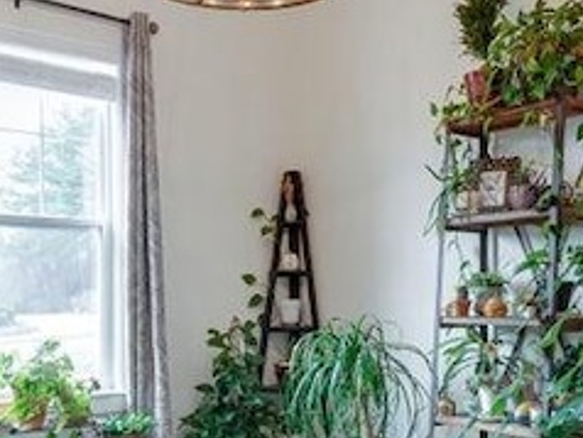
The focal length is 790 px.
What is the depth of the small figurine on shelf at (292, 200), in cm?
466.8
